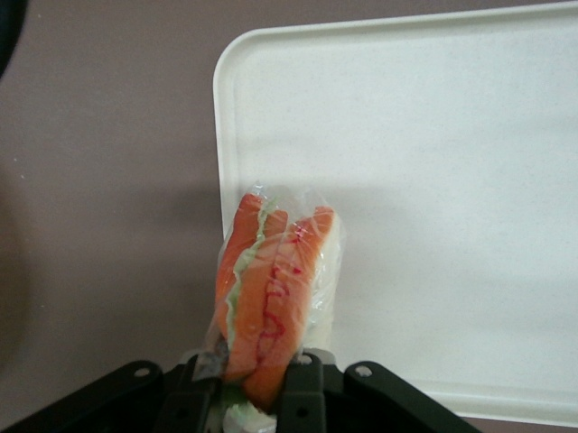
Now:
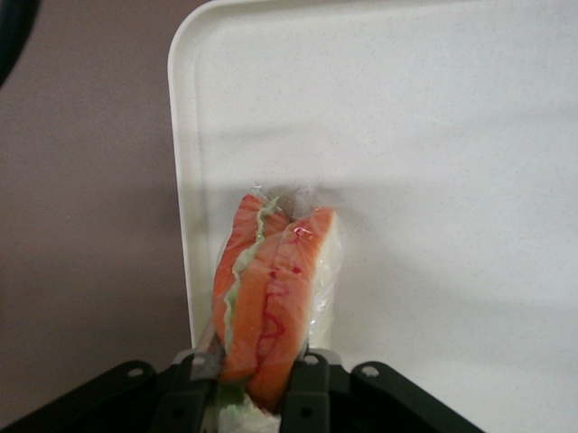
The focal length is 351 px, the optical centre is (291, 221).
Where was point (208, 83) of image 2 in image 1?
[245, 96]
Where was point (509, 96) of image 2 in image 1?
[491, 110]
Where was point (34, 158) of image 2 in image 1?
[84, 160]
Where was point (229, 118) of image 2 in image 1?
[263, 126]
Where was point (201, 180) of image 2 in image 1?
[238, 178]
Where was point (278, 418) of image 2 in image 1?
moved
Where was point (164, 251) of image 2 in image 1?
[203, 239]
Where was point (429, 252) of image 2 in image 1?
[429, 234]
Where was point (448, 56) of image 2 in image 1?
[444, 77]
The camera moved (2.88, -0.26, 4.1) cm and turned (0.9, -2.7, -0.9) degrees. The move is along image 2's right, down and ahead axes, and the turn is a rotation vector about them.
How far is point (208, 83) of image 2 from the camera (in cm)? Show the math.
Match in image 1: (245, 96)
Lens distortion: small
Corrected for the turn = (245, 96) rotated by (-0.9, 2.7, 0.9) degrees = (264, 102)
Shift in x = 264 − 208 = 56 px
Pixels from centre = 264 − 291 = -27 px
Depth = (focal length × move right − pixels from centre × move ahead) / shift = (351 × 2.88 − (-27) × 4.1) / 56 = (1010.88 − (-110.7)) / 56 = 1121.58 / 56 = 20.0 cm
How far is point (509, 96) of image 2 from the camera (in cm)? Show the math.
Match in image 1: (491, 110)
Lens distortion: small
Corrected for the turn = (491, 110) rotated by (-0.9, 2.7, 0.9) degrees = (514, 116)
Shift in y = 116 − 96 = 20 px
Pixels from centre = 116 − 221 = -105 px
Depth = (focal length × move down − pixels from centre × move ahead) / shift = (351 × (-0.26) − (-105) × 4.1) / 20 = (-91.26 − (-430.5)) / 20 = 339.24 / 20 = 17.0 cm
